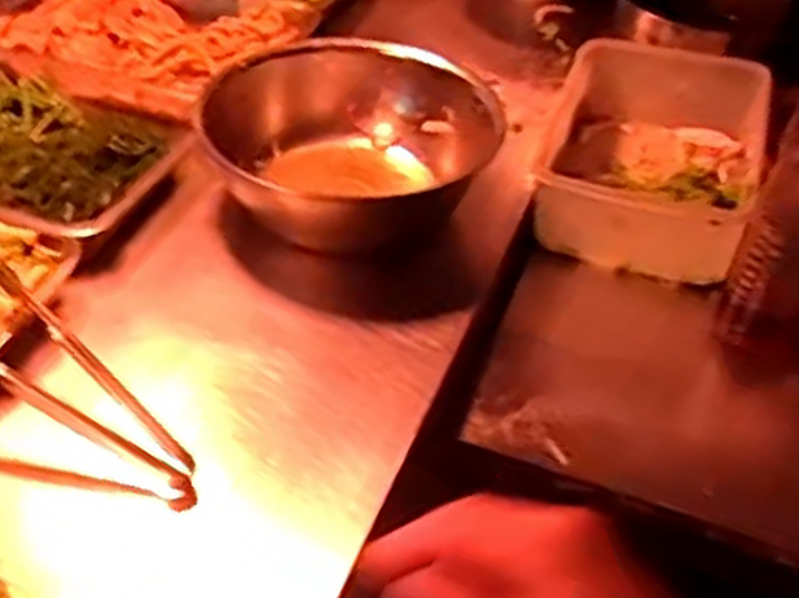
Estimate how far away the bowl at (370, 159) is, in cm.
105.7
